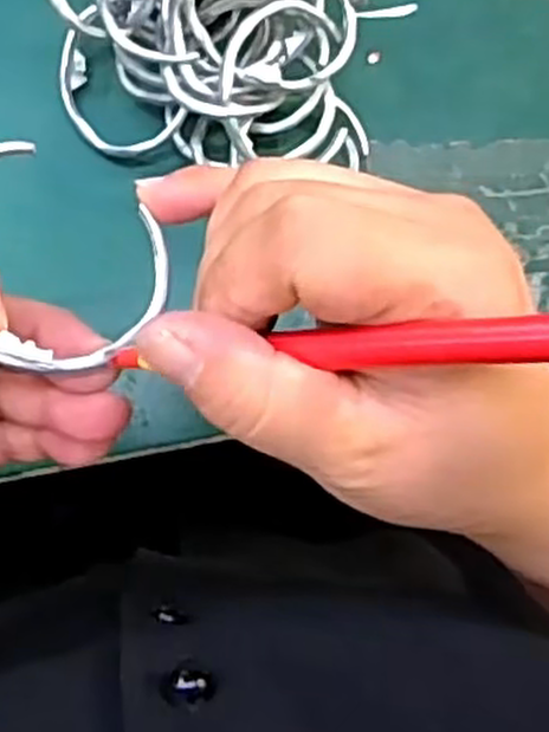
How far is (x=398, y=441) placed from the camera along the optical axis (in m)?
0.20

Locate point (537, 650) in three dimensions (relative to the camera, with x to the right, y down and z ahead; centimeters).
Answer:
(6.2, 6.6, 24.9)

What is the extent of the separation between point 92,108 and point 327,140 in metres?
0.10

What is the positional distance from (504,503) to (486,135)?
20.4 centimetres

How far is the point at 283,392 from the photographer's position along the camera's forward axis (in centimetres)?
19.1

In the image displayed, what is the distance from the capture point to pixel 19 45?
354 mm

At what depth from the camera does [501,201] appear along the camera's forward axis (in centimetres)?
36.9

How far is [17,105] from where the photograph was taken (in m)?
0.35

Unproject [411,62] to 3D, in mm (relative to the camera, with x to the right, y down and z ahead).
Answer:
(59, -130, 375)

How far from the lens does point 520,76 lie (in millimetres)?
380

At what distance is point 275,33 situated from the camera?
34.0 centimetres

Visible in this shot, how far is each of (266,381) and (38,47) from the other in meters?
0.23

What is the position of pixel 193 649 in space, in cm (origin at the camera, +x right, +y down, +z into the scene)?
(-2.1, 6.7, 24.0)

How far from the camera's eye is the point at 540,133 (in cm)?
37.7

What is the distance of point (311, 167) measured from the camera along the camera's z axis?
21.5 centimetres

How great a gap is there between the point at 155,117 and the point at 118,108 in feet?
0.05
